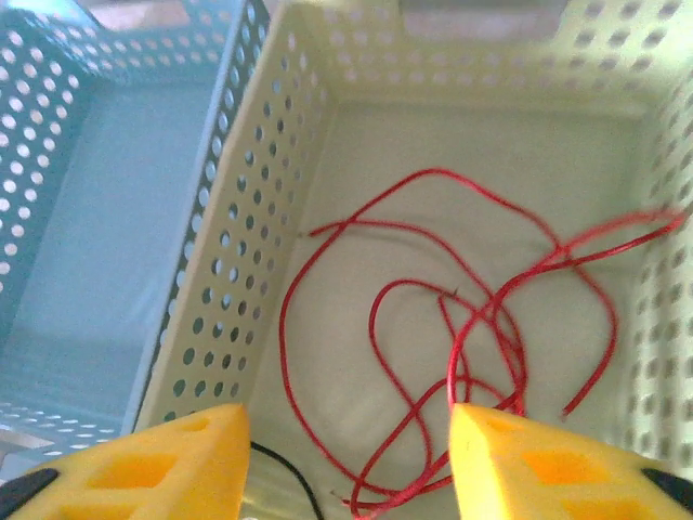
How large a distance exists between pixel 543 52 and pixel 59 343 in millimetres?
368

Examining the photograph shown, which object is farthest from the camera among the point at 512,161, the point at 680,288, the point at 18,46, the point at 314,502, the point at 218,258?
the point at 18,46

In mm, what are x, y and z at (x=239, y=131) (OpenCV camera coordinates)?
(-53, -66, 212)

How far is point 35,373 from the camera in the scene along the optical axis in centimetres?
30.7

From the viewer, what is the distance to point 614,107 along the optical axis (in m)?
0.244

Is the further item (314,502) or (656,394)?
(314,502)

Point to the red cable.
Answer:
(476, 314)

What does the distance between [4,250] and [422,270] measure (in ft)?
1.023

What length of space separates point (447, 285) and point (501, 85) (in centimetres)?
12.6

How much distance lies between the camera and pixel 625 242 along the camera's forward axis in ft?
0.733

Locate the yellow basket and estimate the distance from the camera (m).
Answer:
(282, 163), 0.249 m

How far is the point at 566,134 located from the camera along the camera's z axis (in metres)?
0.248

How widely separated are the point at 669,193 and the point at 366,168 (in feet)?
0.535

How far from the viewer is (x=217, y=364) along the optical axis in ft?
0.728

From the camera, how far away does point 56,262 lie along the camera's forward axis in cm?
33.0

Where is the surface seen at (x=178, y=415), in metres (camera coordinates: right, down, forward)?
(-0.080, 0.071, 0.200)

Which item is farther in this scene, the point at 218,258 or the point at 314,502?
the point at 314,502

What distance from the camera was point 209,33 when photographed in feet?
0.947

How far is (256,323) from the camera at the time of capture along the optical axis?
24.9cm
